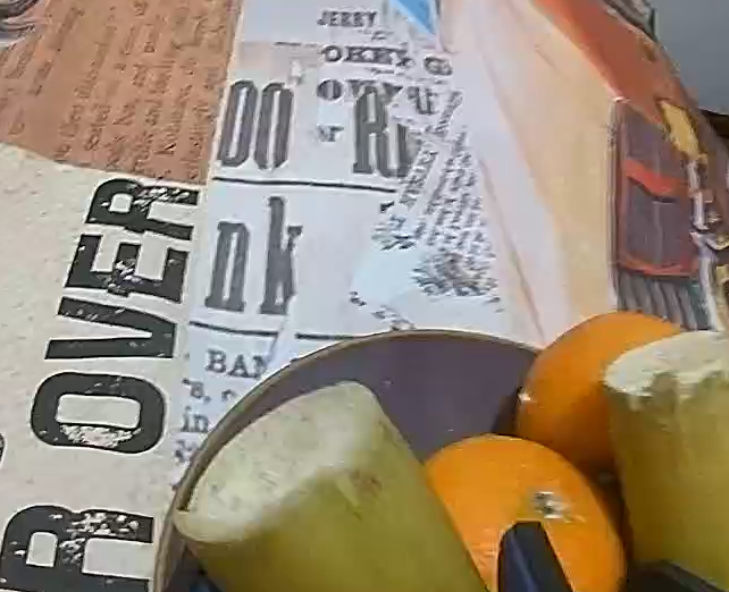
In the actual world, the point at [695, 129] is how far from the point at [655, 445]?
About 32.9 cm
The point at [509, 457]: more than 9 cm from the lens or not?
Yes
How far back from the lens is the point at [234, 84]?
About 31.6 cm
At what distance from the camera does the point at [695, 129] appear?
About 40.1 cm
